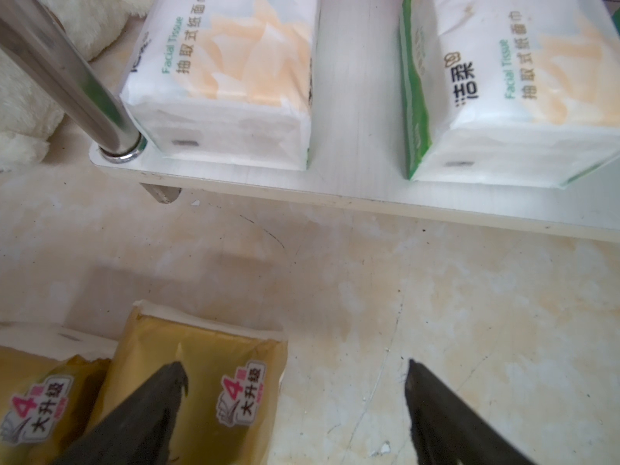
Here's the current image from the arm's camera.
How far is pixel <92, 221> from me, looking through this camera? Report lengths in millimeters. 210
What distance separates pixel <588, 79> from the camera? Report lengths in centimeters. 12.3
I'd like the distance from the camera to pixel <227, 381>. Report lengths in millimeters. 117
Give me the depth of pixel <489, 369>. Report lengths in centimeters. 20.1
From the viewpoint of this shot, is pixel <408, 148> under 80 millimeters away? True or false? False
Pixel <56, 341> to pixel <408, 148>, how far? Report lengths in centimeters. 23.4
